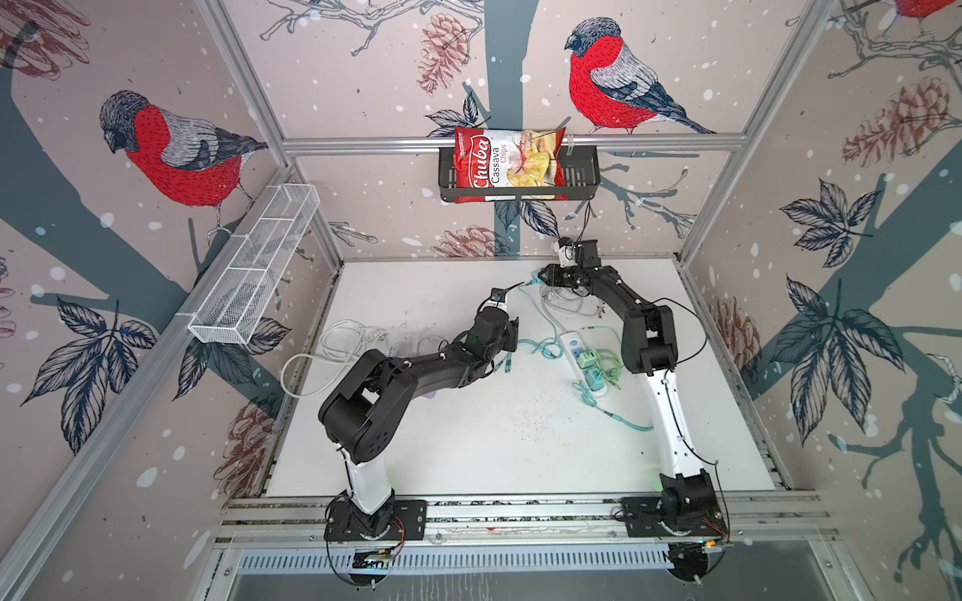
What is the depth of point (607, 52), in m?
0.841
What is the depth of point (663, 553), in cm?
70.9
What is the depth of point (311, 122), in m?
0.929
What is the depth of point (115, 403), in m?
0.534
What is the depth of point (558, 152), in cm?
93.1
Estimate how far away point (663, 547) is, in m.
0.713
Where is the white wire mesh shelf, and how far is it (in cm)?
(255, 262), 80.7 cm
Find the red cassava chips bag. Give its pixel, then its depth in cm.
(483, 157), 90.7 cm
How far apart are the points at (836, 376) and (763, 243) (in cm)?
36.4
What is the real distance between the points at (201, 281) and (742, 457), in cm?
119.1
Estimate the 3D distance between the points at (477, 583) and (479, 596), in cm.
1.8
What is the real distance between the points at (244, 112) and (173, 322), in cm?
52.9
